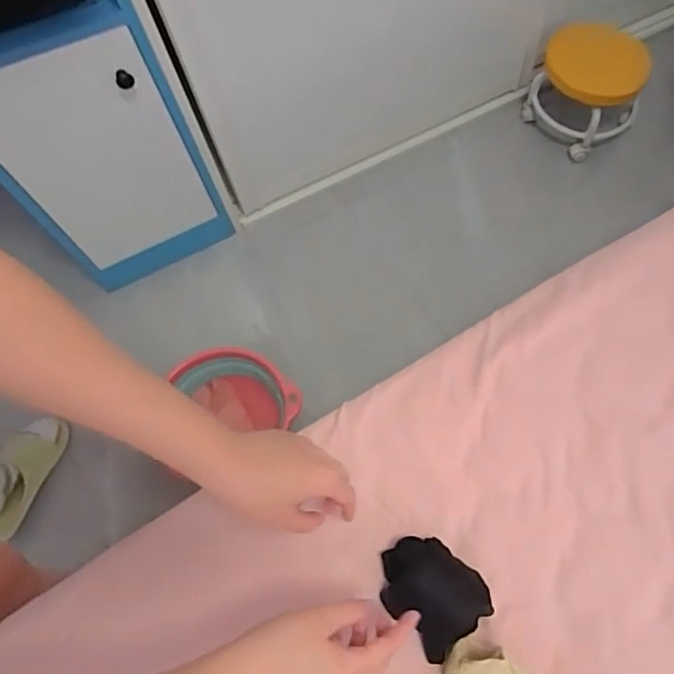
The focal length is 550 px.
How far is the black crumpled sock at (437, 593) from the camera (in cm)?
52.6
